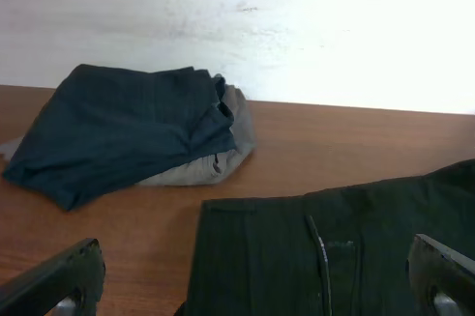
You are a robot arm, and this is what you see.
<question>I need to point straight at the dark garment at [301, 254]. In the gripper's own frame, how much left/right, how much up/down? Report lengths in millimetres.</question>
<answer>right by 42 millimetres; down by 157 millimetres</answer>
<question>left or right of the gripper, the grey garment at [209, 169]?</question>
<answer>left</answer>
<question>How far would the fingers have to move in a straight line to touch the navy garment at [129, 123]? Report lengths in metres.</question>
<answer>0.349 metres</answer>
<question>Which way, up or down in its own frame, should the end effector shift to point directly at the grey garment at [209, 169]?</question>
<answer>down</answer>
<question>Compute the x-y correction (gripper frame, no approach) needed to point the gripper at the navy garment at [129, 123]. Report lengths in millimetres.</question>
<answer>left by 164 millimetres; down by 81 millimetres</answer>
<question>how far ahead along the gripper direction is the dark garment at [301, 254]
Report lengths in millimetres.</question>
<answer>153 millimetres</answer>
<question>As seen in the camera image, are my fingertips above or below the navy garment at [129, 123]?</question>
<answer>below</answer>
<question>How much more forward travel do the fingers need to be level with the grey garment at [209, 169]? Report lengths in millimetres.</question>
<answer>247 millimetres</answer>
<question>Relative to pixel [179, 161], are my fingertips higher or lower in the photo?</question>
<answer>lower</answer>
